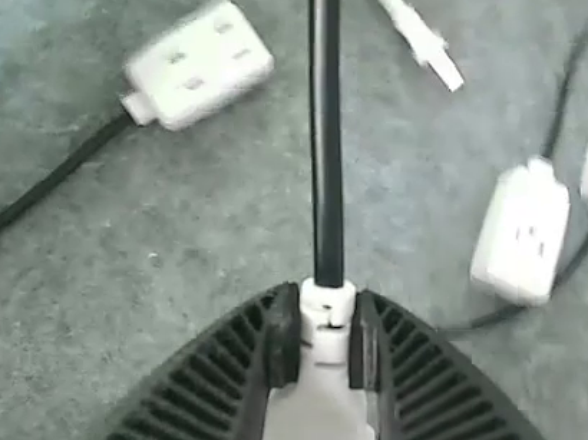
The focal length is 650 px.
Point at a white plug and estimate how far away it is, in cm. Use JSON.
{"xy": [211, 56], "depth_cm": 25.5}
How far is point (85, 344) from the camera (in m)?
0.254
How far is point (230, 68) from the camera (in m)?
0.256
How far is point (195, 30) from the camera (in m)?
0.255
